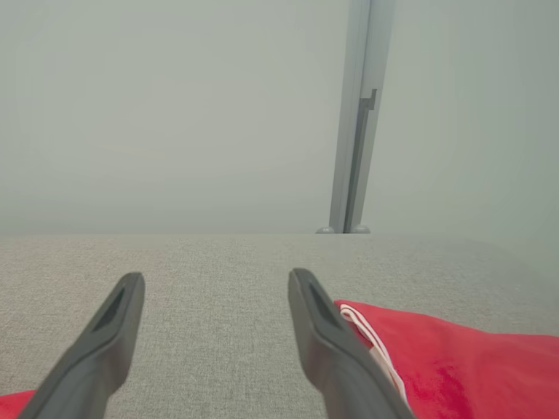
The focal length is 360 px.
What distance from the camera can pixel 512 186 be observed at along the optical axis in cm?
78.6

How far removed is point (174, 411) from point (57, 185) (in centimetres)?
65.8

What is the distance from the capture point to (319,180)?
745 millimetres

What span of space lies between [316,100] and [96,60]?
1.310 ft

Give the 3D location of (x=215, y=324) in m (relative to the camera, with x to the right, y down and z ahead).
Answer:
(-0.050, 0.091, 0.272)

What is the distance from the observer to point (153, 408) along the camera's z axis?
0.198 metres

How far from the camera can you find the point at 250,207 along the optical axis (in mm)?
751

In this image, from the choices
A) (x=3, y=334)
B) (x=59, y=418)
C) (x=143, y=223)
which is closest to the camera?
(x=59, y=418)

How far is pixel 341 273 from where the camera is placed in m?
0.366

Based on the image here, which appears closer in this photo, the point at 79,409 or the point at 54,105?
the point at 79,409

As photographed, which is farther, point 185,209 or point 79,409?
point 185,209

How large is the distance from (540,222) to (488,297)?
584 mm

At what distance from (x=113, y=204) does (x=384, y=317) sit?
24.81 inches

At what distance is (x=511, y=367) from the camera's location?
22.3 cm

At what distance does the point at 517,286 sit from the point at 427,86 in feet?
1.420

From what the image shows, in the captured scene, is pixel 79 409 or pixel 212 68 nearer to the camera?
pixel 79 409

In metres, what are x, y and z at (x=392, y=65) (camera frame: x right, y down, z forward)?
(0.186, -0.242, 0.682)

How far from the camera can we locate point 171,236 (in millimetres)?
429

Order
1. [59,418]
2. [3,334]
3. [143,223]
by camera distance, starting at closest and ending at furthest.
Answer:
[59,418], [3,334], [143,223]

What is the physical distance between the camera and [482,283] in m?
0.373

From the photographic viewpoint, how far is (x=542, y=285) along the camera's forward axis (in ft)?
1.250

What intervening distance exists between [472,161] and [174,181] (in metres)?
0.570

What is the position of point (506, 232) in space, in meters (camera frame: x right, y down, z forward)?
(0.461, 0.051, 0.825)
